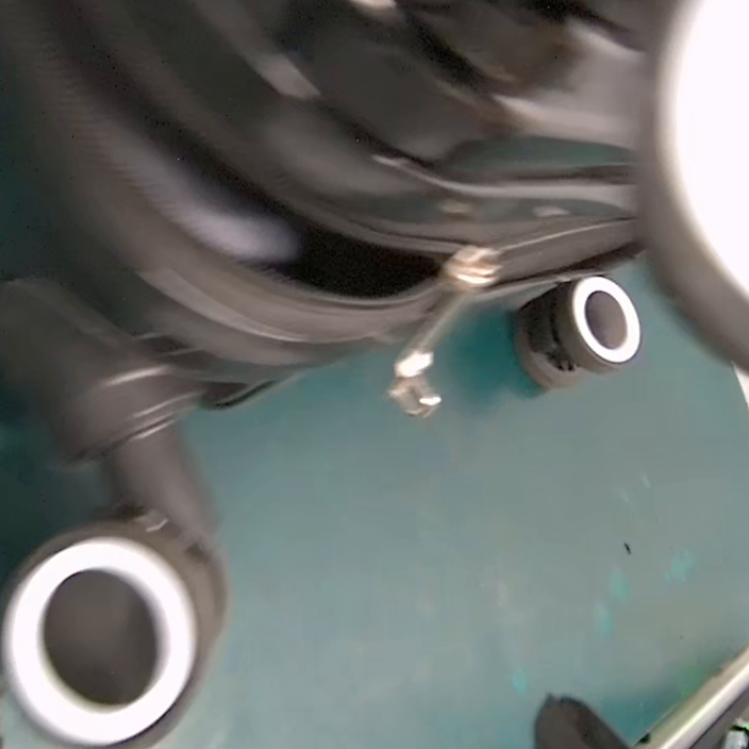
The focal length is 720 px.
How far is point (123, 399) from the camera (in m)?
0.166
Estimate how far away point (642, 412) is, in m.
0.480
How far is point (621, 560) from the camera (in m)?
0.414
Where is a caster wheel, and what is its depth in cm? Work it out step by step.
Pixel: (581, 326)
Edge pixels: (517, 352), (635, 309)
Span in pixels = sqrt((635 - 517)**2 + (352 - 309)**2) = 126 px
True span ~ 7.1 cm
Depth = focal length * true span / span in pixels = 720 * 7.1 / 126 = 40.6 cm
